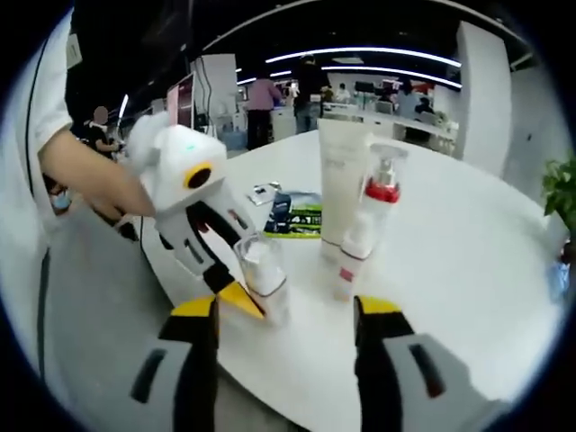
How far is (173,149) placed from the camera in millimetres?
109

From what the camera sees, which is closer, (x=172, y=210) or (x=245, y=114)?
(x=172, y=210)

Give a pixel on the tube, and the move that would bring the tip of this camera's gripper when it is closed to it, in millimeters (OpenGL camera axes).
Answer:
(340, 175), offset (46, 98, -63)

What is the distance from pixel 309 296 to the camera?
0.217m

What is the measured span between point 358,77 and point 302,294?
5613mm

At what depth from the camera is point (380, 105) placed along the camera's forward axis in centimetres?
307.8

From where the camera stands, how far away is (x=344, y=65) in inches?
147.71

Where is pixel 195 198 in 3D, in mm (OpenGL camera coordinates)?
(-81, 15, -155)

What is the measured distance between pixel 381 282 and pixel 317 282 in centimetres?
8.8

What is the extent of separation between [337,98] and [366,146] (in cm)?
514.3

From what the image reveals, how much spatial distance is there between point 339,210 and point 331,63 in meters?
5.682

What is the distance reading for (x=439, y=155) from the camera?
708 mm

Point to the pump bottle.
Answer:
[374,212]

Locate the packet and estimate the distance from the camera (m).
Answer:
[296, 216], 0.353 m

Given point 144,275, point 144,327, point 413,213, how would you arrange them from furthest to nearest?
point 413,213, point 144,275, point 144,327

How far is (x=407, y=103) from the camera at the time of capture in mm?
2779

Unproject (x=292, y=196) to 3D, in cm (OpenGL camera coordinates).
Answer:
(1.4, 4.1, -41.7)

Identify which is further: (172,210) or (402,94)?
(402,94)

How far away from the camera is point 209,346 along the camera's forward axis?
68 millimetres

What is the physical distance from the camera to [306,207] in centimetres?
37.6

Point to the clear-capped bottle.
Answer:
(264,274)
